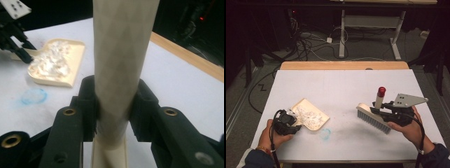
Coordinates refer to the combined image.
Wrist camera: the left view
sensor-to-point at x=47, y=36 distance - 18.7 inches
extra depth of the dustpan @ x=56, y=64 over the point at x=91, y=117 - 10.5 inches
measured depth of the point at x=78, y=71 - 14.1 inches
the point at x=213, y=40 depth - 67.5 inches
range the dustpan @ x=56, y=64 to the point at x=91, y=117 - 11.7 inches
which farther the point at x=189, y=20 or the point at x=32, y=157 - the point at x=189, y=20
